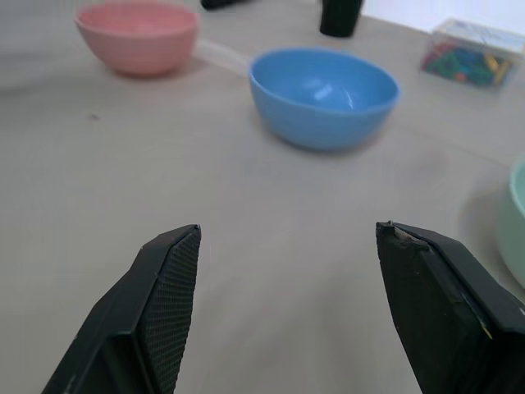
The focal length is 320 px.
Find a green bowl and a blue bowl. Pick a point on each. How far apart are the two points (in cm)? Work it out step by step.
Green bowl: at (517, 216), depth ≈ 18.0 cm
Blue bowl: at (323, 96), depth ≈ 33.8 cm
Gap in the image plane ≈ 13.9 cm
Depth gap = 33.8 - 18.0 = 15.8 cm
Total distance = √(gap in the image plane² + depth gap²) = √(13.9² + 15.8²) = 21.0 cm
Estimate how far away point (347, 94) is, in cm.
33.4
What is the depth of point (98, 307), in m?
0.062
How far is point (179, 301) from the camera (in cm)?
7.8
